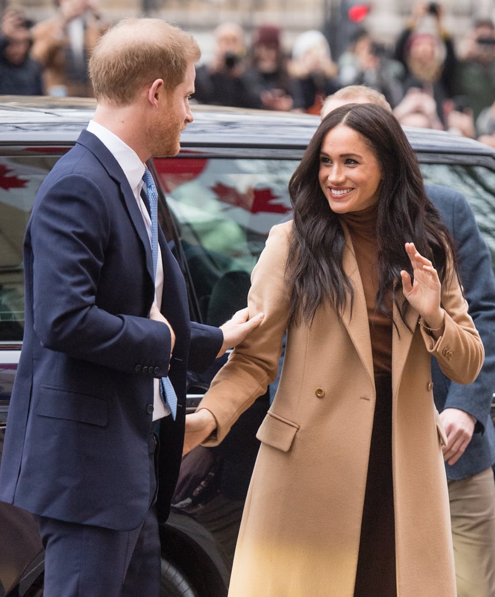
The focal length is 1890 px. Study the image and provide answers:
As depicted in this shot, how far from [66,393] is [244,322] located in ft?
3.67

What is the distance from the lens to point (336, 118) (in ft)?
16.4

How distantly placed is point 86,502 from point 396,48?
52.7 feet

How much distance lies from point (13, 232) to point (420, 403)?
52.2 inches

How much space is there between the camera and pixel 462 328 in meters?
5.00

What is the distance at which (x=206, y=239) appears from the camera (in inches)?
242

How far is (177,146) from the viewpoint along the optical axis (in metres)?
4.47

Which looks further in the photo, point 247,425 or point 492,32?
point 492,32

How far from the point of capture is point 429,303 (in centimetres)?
474

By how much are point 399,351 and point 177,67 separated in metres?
1.05

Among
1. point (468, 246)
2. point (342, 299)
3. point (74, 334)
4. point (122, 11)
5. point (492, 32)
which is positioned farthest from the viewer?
point (122, 11)

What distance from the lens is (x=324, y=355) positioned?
16.1 ft

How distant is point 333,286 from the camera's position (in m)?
4.89

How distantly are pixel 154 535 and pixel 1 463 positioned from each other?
43cm

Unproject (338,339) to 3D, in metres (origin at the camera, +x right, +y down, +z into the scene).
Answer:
(0.24, 0.11, 4.90)

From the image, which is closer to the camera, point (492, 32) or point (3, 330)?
point (3, 330)

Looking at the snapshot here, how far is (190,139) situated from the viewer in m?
5.91

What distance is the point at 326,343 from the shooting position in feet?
16.2

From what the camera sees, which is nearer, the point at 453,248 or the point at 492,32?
the point at 453,248

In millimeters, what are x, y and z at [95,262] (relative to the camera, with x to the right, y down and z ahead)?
(-317, -76, 3945)

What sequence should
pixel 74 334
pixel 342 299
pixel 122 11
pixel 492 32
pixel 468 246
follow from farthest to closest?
pixel 122 11
pixel 492 32
pixel 468 246
pixel 342 299
pixel 74 334

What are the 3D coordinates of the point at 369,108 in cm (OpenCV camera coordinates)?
(32, -50, 500)

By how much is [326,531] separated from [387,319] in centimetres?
58
